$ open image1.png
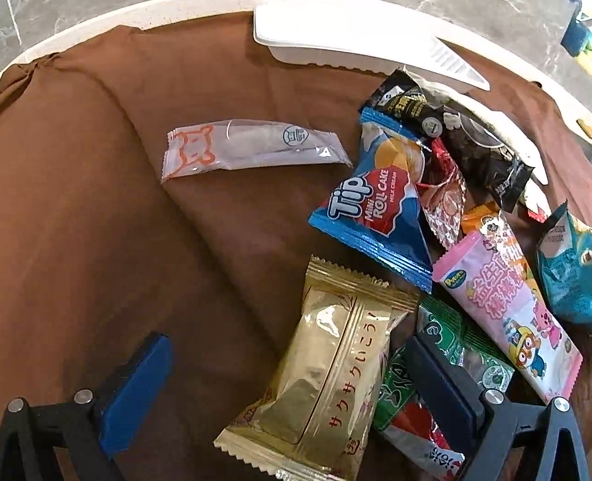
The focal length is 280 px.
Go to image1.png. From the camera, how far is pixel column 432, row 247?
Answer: ~4.9 in
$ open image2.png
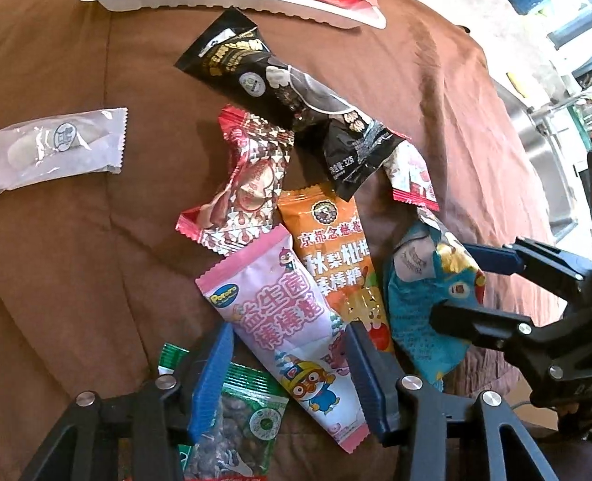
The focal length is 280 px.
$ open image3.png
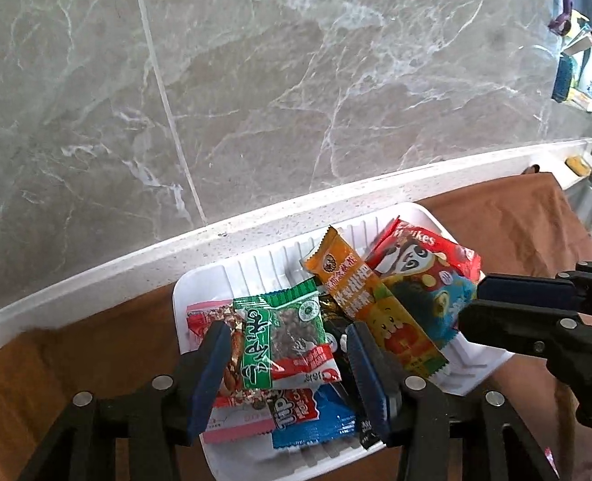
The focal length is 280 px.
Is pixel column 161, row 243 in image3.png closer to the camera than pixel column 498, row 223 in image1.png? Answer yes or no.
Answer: no
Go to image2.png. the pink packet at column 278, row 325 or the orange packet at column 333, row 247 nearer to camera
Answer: the pink packet
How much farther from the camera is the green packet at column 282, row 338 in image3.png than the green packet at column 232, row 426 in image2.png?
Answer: 3.0 in
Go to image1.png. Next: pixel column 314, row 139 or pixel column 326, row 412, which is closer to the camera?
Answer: pixel column 326, row 412
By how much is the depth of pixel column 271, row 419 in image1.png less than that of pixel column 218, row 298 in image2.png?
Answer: 1.5 in
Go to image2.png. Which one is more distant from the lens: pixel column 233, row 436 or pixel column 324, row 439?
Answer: pixel column 324, row 439
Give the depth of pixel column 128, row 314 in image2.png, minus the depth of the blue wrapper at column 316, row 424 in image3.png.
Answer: -2.1 in
